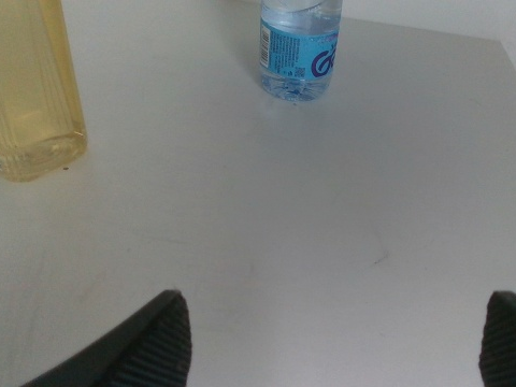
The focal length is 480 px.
Measured left/right from the fingertips, the tea bottle near x=17, y=97 sits 17.9 centimetres to the left.
The gripper's remaining advance to be level with the tea bottle near x=17, y=97 is 18.4 centimetres.
From the hand camera's perspective, the tea bottle near x=17, y=97 is offset from the gripper centerline by 2.8 centimetres up.
